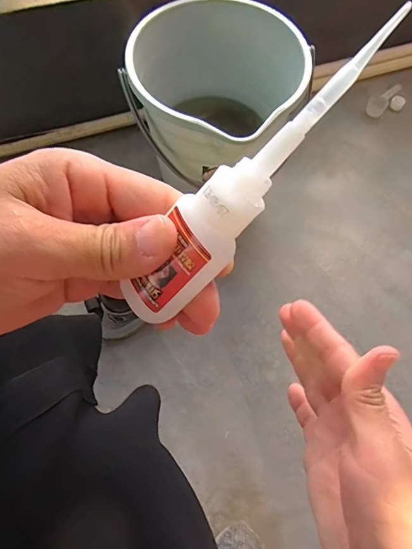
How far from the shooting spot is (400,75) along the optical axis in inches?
39.13

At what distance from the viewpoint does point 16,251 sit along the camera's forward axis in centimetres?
12.6

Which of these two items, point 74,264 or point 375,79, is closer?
point 74,264

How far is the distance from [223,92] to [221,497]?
2.471 feet

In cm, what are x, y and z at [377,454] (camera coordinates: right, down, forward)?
(7.7, 8.1, 17.4)

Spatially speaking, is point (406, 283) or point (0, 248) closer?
point (0, 248)

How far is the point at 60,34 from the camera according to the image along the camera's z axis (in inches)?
28.09

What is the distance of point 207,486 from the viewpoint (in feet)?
2.016

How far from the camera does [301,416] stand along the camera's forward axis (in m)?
0.276

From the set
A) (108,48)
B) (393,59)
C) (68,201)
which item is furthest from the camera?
(393,59)

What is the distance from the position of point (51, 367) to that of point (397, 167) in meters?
0.895

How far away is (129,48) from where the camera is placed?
634 millimetres

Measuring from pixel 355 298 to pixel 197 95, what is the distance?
1.679ft

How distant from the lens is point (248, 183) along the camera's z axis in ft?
0.433

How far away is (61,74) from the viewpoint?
0.757m

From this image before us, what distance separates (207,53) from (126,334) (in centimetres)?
54.4

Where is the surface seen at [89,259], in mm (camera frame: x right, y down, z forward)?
(-42, -5, 141)

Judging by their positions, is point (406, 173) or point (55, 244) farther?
point (406, 173)

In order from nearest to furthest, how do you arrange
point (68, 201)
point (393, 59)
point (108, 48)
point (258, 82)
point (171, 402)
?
point (68, 201) < point (171, 402) < point (108, 48) < point (258, 82) < point (393, 59)

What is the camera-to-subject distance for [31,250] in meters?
0.129

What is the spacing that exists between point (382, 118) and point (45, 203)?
1.002 meters

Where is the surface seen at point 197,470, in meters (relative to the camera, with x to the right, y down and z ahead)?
(-0.013, 0.310, 0.619)

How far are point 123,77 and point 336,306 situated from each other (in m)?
0.545
